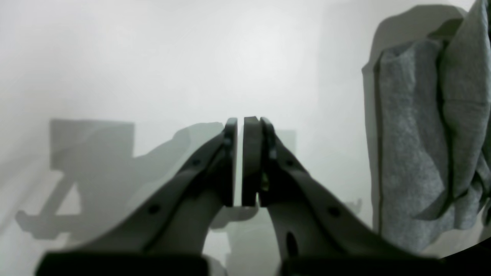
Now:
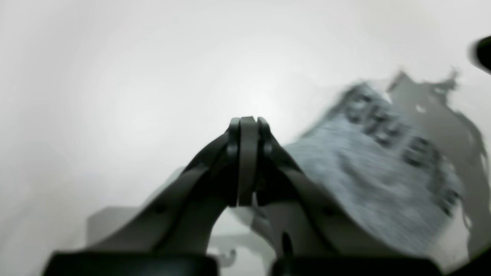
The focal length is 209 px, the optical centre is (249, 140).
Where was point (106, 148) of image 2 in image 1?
[54, 11]
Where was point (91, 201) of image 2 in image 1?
[32, 104]
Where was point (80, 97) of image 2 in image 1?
out of view
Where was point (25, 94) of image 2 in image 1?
out of view
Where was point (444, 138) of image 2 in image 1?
out of view
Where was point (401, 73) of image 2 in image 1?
out of view
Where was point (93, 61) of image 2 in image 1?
out of view
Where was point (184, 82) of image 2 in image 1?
out of view
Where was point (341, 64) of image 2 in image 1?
out of view
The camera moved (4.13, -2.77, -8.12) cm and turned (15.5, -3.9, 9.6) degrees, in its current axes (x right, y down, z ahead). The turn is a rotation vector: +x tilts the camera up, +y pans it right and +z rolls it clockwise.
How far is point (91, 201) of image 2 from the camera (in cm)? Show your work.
In image 1: (32, 104)
Lens distortion: too large to triangulate
Estimated depth ≈ 20.6 cm
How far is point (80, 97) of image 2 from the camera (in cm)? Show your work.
In image 1: out of view, so can't triangulate
Estimated depth ≈ 20.6 cm
